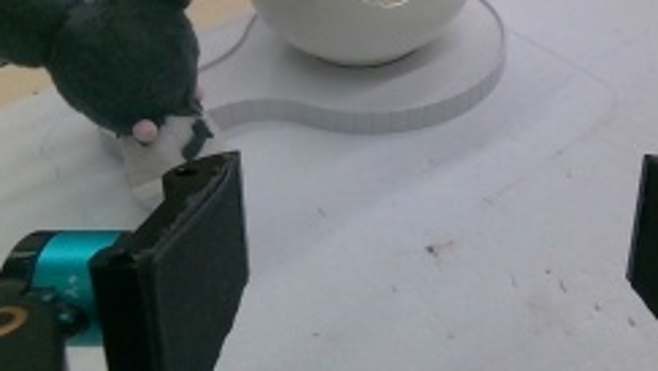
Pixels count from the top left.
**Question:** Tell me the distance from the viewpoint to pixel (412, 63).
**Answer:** 34.7 centimetres.

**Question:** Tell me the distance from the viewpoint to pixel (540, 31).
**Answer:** 38.2 centimetres.

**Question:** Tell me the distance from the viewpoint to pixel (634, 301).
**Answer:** 23.9 centimetres.

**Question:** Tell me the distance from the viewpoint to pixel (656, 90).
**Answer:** 33.1 centimetres.

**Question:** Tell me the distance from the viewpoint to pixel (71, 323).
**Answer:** 7.7 centimetres.

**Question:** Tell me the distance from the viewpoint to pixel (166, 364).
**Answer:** 7.4 centimetres.

